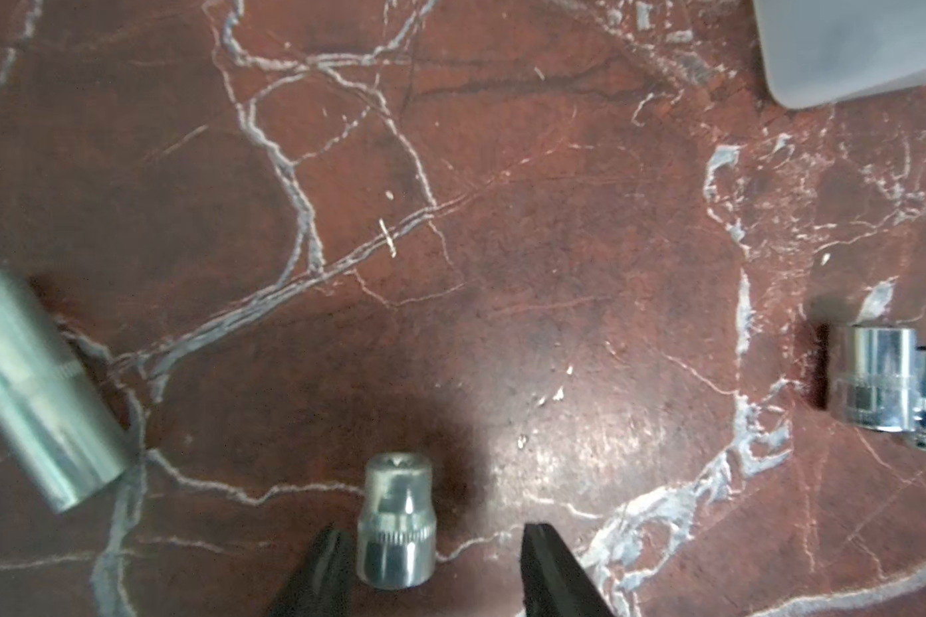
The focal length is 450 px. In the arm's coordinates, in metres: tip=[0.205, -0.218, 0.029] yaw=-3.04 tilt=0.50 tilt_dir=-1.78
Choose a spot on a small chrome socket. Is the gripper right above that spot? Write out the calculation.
Small chrome socket: at (395, 521)
Spot straight below the gripper: (431, 530)
Gap right in the picture ≈ -0.009 m
Gap up in the picture ≈ 0.002 m
Picture right, in the arm's axes = (cos(yaw), sin(yaw)) = (cos(-3.04), sin(-3.04)) = (-0.995, -0.101)
Picture up, in the arm's axes = (-sin(yaw), cos(yaw)) = (0.101, -0.995)
Move = gap right × picture right + gap up × picture up = -0.009 × (-0.995, -0.101) + 0.002 × (0.101, -0.995) = (0.009, -0.001) m
Goal = tip + move = (0.205, -0.218) + (0.009, -0.001) = (0.214, -0.219) m
Distance to move = √(0.009² + (-0.001)²) = 0.009 m
Lined up (within 0.02 m)? 0.009 < 0.02, so yes
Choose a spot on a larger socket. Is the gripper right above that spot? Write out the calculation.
Larger socket: at (22, 386)
Spot straight below the gripper: (431, 530)
Gap right in the picture ≈ -0.083 m
Gap up in the picture ≈ 0.033 m
Picture right, in the arm's axes = (cos(yaw), sin(yaw)) = (cos(-3.04), sin(-3.04)) = (-0.995, -0.101)
Picture up, in the arm's axes = (-sin(yaw), cos(yaw)) = (0.101, -0.995)
Move = gap right × picture right + gap up × picture up = -0.083 × (-0.995, -0.101) + 0.033 × (0.101, -0.995) = (0.086, -0.024) m
Goal = tip + move = (0.205, -0.218) + (0.086, -0.024) = (0.291, -0.242) m
Distance to move = √(0.086² + (-0.024)²) = 0.089 m
Lined up (within 0.02 m)? 0.089 ≥ 0.02, so no
